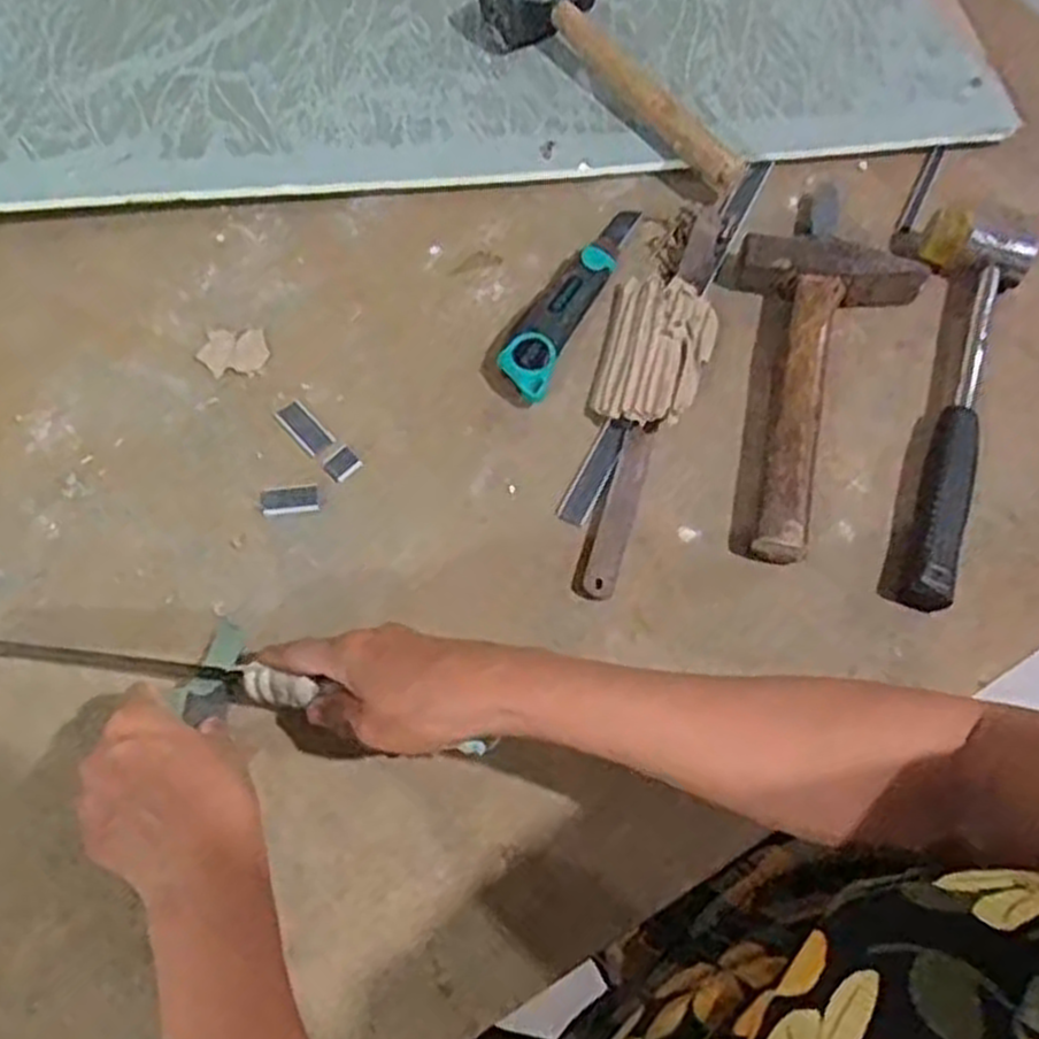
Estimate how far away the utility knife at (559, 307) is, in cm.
62.8
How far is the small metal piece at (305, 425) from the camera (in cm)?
59.4
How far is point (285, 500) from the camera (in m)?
0.567
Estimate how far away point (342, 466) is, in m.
0.578
